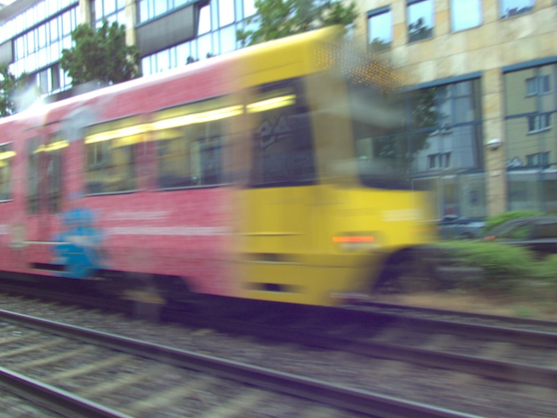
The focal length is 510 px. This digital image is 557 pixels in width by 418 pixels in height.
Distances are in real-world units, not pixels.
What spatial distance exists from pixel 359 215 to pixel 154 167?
6334 mm

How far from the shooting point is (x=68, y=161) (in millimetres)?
8214

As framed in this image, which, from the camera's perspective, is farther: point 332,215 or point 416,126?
point 332,215

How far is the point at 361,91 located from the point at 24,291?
8092mm

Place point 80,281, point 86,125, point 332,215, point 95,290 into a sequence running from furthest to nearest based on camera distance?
point 95,290 > point 80,281 > point 86,125 > point 332,215

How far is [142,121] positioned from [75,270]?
3.09m

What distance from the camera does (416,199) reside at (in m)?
5.01

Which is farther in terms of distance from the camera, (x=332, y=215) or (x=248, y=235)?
(x=248, y=235)

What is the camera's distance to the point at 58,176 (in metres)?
8.72

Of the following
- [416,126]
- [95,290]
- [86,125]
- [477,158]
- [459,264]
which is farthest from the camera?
[95,290]

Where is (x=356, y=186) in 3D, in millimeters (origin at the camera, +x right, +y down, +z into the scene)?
(774, -227, 5324)

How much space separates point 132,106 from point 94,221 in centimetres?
188

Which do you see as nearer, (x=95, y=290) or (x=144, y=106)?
(x=144, y=106)

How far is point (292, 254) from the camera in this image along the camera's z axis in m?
5.70

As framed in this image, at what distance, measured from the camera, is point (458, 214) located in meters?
5.58

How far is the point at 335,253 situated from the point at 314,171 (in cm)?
88

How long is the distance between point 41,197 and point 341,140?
586 cm

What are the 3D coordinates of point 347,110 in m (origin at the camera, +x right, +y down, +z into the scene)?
(0.70, -0.99, 5.41)

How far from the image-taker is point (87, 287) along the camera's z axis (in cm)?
1111

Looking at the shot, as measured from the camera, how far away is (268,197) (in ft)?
19.2

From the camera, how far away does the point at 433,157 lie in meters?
5.03

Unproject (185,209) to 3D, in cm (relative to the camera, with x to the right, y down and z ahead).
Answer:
(-122, 1, 665)

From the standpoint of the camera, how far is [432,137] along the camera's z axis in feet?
16.5
